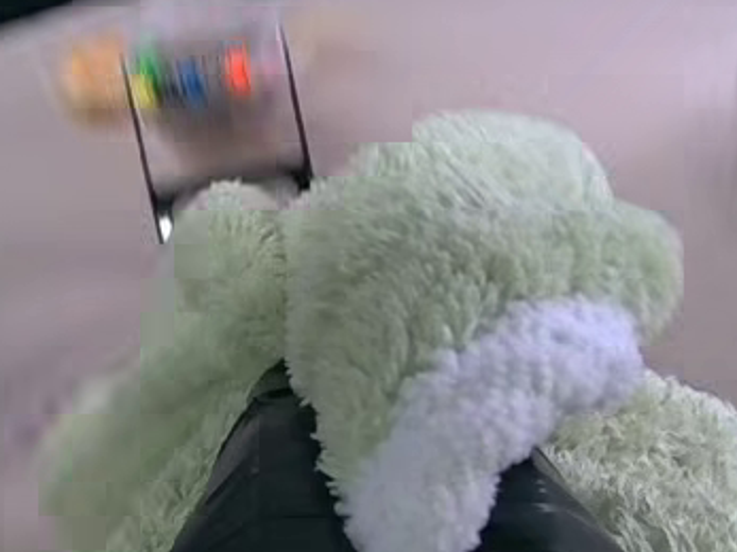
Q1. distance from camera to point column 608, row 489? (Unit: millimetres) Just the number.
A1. 83

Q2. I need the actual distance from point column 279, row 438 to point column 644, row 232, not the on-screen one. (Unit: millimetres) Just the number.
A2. 43

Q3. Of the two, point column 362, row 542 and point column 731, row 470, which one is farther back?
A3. point column 731, row 470

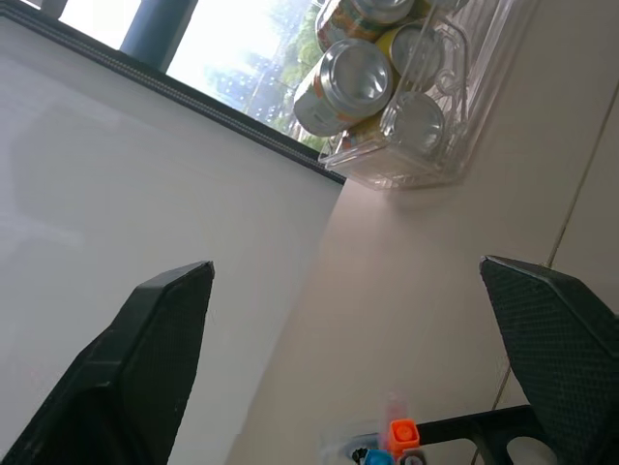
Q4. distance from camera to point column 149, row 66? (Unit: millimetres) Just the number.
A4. 670

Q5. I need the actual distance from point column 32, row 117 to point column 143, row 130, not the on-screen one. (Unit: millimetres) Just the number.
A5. 167

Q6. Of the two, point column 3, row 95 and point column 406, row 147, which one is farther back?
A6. point column 3, row 95

